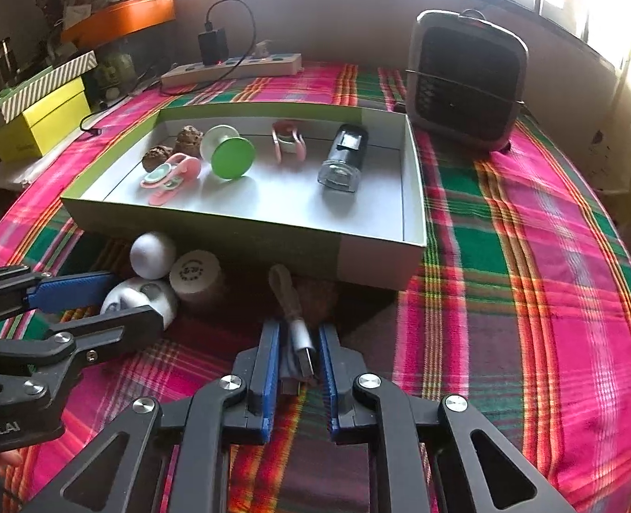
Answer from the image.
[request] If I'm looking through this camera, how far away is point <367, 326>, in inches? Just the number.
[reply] 5.2
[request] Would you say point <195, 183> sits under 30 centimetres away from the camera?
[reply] yes
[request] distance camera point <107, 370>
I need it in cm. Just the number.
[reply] 10.9
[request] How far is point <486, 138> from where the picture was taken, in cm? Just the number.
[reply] 22.1
